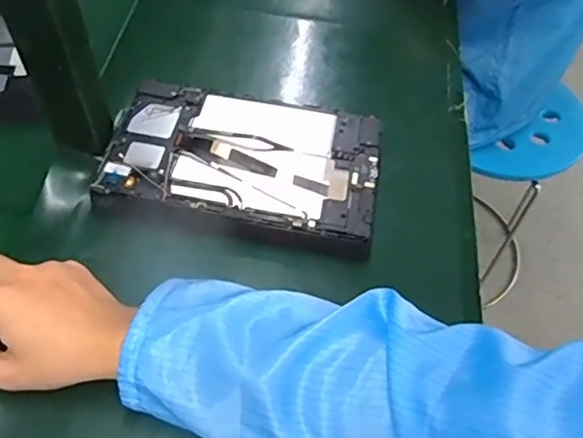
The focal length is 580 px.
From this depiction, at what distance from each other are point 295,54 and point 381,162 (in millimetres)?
190

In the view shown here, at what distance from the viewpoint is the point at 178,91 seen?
1.842 ft

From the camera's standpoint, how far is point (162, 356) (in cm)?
37.5

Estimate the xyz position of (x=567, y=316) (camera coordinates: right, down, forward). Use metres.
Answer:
(0.589, 0.208, 1.230)

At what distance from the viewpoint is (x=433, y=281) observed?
0.49 meters

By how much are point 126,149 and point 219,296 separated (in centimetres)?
18.2

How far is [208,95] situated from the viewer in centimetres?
56.4

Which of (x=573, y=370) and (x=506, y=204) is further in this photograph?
(x=506, y=204)

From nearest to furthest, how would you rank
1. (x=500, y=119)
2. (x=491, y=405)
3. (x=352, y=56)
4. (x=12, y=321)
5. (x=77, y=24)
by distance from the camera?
(x=491, y=405)
(x=12, y=321)
(x=77, y=24)
(x=352, y=56)
(x=500, y=119)

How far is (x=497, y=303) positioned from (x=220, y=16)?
2.874 feet

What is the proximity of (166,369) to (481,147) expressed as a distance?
0.68m

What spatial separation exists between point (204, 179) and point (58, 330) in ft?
0.58

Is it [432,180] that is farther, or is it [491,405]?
[432,180]

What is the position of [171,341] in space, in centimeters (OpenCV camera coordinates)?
(-7.8, 8.0, 37.7)

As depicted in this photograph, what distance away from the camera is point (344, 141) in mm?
537

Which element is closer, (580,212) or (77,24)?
(77,24)

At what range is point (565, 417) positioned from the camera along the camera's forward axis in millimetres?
304

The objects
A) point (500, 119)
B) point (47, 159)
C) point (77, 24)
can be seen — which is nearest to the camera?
point (77, 24)

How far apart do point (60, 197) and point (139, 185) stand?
3.04 inches

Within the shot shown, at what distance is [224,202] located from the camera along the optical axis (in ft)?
1.61

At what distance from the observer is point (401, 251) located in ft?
1.63

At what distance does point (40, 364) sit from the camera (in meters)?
0.38

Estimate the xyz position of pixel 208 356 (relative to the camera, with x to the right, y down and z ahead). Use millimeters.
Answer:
(-54, 89, 374)
